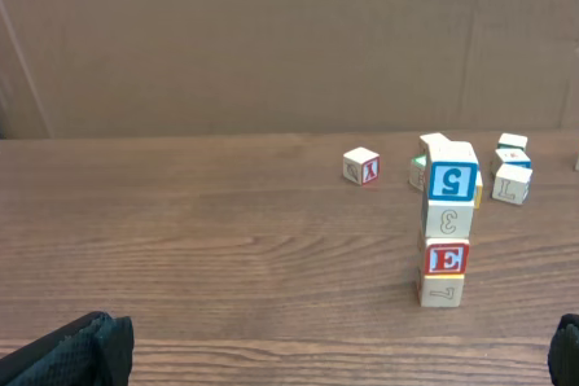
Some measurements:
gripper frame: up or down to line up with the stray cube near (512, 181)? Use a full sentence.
In the gripper's frame, pointing straight at the stray cube near (512, 181) requires the gripper to move down.

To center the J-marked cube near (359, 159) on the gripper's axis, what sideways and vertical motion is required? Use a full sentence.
To line the gripper up with the J-marked cube near (359, 159) in its own frame, it should move 3.7 centimeters to the right and 10.7 centimeters down.

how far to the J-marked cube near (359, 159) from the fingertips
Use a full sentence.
The Euclidean distance from the gripper fingertips to the J-marked cube near (359, 159) is 38.4 centimeters.

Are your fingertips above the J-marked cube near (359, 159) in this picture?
No.

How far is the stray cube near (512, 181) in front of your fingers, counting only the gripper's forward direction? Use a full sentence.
The along-axis distance from the fingertips to the stray cube near (512, 181) works out to 31.7 centimeters.

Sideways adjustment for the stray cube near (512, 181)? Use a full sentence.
The side offset from the fingertips to the stray cube near (512, 181) works out to 19.0 centimeters to the right.

